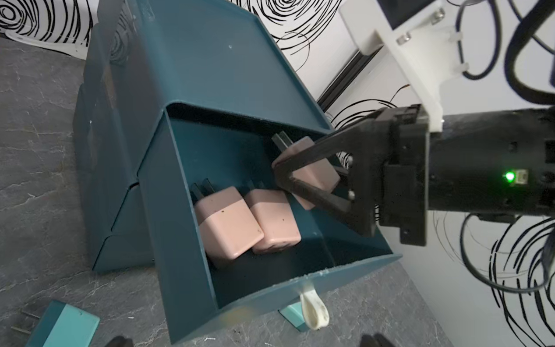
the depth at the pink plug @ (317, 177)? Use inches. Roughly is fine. 9 in
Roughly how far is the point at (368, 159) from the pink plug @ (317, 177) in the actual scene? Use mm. 56 mm
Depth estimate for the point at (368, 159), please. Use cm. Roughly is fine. 18 cm
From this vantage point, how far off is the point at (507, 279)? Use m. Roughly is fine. 0.64 m
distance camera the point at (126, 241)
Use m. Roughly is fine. 0.26 m
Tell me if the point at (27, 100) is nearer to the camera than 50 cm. yes
